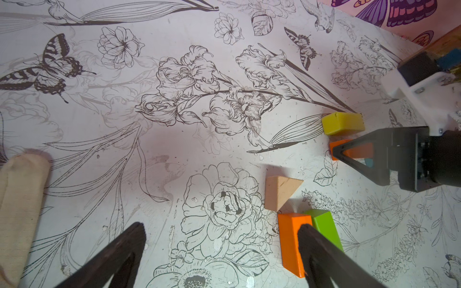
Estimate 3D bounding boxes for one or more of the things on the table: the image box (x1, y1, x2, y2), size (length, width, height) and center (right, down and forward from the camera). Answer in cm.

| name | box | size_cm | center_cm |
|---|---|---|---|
| wooden triangular block | [265, 176, 303, 211] | [3.9, 3.8, 2.9] | [6.8, 6.3, 22.0] |

